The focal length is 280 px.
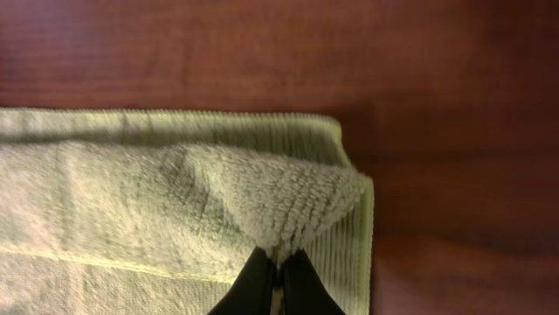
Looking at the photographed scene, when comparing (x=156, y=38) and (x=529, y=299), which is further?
(x=156, y=38)

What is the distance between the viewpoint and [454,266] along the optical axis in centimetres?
11.1

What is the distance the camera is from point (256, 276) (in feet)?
0.215

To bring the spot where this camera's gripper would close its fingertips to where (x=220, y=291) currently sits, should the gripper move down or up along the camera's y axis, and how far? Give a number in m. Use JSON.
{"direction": "down", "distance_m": 0.024}

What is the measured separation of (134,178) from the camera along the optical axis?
0.433 feet

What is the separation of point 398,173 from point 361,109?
32 mm

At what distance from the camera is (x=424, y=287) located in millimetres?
113

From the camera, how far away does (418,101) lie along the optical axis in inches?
4.69

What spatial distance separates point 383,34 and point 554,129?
0.075 metres

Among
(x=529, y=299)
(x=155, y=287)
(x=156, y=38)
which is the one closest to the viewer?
(x=529, y=299)

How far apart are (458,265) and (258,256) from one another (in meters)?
0.085

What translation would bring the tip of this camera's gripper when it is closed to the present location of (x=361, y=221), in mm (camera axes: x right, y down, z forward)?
(33, -9, 17)

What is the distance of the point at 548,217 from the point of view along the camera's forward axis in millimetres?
105

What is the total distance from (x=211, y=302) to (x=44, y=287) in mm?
100

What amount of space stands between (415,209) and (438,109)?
0.042 meters

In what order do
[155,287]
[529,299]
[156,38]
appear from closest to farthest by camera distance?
[529,299]
[155,287]
[156,38]

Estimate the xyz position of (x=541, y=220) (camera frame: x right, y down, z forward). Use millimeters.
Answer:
(99, 24, 105)

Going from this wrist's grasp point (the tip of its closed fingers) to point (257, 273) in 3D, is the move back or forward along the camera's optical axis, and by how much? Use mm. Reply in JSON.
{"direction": "back", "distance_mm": 27}

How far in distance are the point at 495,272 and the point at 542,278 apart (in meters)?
0.015

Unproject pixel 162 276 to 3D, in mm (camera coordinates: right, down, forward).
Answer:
(-54, 56, 132)

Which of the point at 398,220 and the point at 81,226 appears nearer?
the point at 398,220

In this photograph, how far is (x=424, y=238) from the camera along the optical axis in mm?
114

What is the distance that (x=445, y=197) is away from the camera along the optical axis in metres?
0.114

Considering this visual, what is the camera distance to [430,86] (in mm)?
119

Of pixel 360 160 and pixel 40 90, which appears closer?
pixel 360 160

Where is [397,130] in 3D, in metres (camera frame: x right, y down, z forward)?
(0.052, -0.011, 0.120)

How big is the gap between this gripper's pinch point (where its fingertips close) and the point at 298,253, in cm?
1.8
